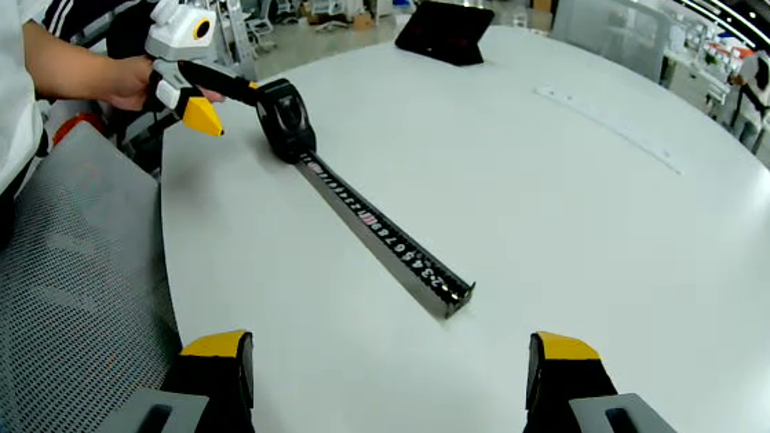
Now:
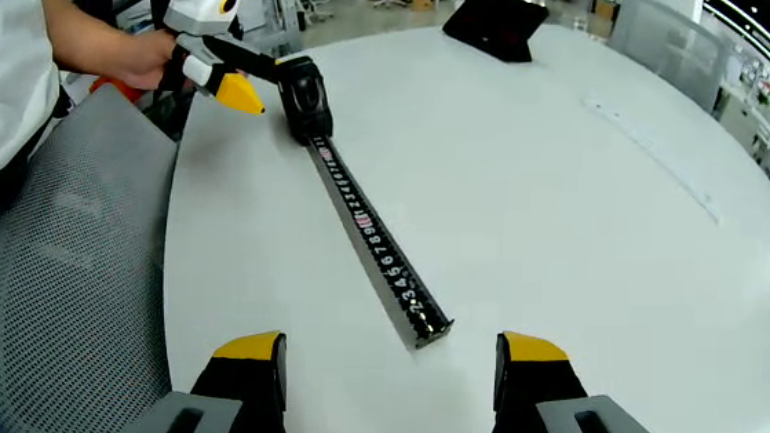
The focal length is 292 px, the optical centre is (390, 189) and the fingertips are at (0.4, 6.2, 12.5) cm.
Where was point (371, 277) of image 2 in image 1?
[387, 266]
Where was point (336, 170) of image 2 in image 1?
[330, 180]
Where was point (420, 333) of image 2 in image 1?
[449, 301]
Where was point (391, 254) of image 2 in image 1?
[402, 242]
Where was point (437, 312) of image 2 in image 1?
[457, 281]
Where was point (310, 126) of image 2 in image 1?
[295, 143]
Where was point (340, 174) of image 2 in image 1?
[335, 183]
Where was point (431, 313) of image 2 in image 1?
[452, 283]
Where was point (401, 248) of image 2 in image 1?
[410, 235]
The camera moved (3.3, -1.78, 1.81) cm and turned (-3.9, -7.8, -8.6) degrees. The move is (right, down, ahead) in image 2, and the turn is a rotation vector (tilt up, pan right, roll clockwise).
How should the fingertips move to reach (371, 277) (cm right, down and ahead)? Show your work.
Match in image 1: (387, 266)
Lens distortion: small
Without the rotation = (387, 266) rotated by (3.9, 7.8, 8.6) degrees = (417, 247)
Parallax in x = 417 - 371 = 46 px
Pixels from centre = 417 - 390 = 27 px
Depth = (focal length · move right - pixels from centre · move ahead) / parallax = (292 · 3.3 - 27 · 1.81) / 46 = (963.6 - 48.87) / 46 = 914.73 / 46 = 19.9 cm
Right of the camera ≈ -1.4 cm
Down from the camera ≈ 6.2 cm
Offset = (right, down, depth) - fingertips = (-1.4, 6.2, 19.9) - (0.4, 6.2, 12.5) = (-1.8, 0.0, 7.4) cm
If I closed now, would that point be between the fingertips? no
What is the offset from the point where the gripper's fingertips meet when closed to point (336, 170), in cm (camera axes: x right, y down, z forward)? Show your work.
Match in image 1: (330, 180)
Lens distortion: small
Without the rotation = (330, 180) rotated by (3.9, 7.8, 8.6) degrees = (374, 155)
Parallax in x = 374 - 336 = 38 px
Pixels from centre = 374 - 390 = -16 px
Depth = (focal length · move right - pixels from centre · move ahead) / parallax = (292 · 3.3 - (-16) · 1.81) / 38 = (963.6 - (-28.96)) / 38 = 992.56 / 38 = 26.1 cm
Right of the camera = (x - centre x) · depth / focal length = (336 - 390) · 26.1 / 292 = -4.8 cm
Down from the camera = (y - centre y) · depth / focal length = (170 - 189) · 26.1 / 292 = -1.7 cm
Offset = (right, down, depth) - fingertips = (-4.8, -1.7, 26.1) - (0.4, 6.2, 12.5) = (-5.2, -7.9, 13.6) cm
If I closed now, would that point be between the fingertips? no
